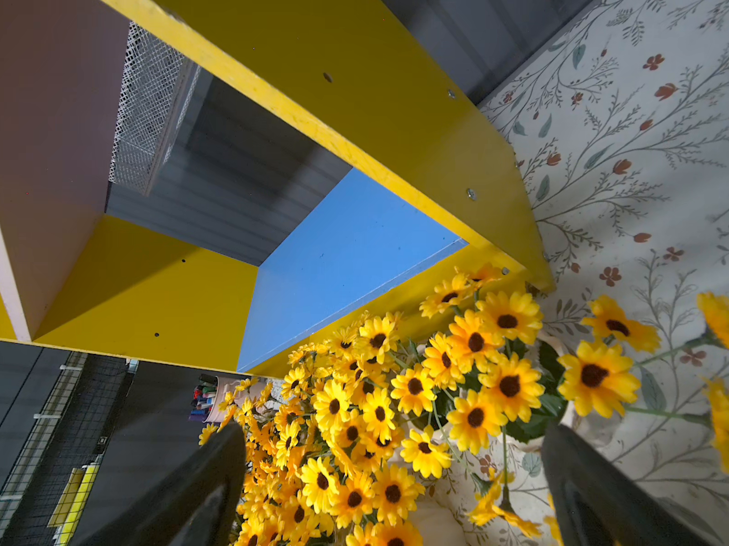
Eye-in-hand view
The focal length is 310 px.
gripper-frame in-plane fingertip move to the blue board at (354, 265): Left by 2.1 inches; down by 2.5 inches
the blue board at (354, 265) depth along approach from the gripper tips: 9.8 inches
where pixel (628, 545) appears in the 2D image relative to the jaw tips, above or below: Below
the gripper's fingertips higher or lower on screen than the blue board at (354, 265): Lower
